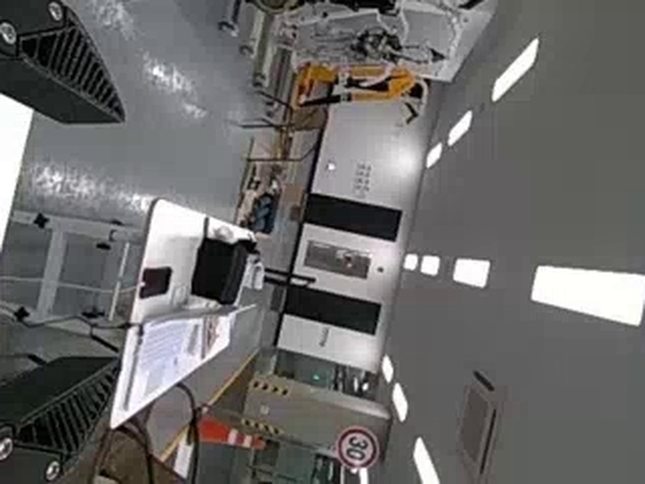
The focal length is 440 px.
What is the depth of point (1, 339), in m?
1.632
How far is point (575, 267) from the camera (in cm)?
290.0
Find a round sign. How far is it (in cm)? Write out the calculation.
Pixel: (359, 442)
Edge pixels: (337, 448), (377, 448)
Size in pixels = 377 - 337 = 40 px
Actual size ~ 42.2 cm
Depth = focal length * actual size / size in pixels = 440 * 42.2 / 40 = 464.2 cm
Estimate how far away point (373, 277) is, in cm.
988.4
